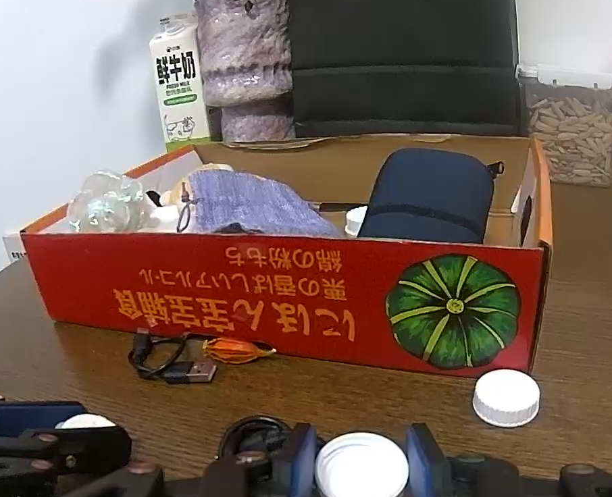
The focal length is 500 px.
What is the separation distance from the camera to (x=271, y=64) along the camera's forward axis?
1.972 ft

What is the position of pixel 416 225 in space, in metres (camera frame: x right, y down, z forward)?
(0.059, -0.013, 0.265)

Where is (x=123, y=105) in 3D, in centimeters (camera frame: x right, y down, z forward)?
(-34.2, -27.2, 87.2)

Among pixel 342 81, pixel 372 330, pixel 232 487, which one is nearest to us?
pixel 232 487

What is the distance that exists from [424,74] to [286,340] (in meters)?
0.377

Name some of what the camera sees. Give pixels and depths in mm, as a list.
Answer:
- white ribbed bottle cap [362,476]: 121 mm

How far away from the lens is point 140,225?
33.9cm

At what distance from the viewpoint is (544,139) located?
487mm

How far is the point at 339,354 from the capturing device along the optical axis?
0.823 ft

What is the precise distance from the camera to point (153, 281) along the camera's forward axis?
0.278 meters

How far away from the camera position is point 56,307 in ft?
1.102

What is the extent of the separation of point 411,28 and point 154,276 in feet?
1.294

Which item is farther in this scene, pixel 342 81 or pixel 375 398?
pixel 342 81

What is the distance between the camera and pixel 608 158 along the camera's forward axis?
0.463 meters

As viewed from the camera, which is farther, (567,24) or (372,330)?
(567,24)

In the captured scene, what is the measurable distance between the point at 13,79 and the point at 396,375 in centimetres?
114.5

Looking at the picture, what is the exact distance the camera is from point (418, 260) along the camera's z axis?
210 mm

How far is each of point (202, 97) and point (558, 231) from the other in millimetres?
502
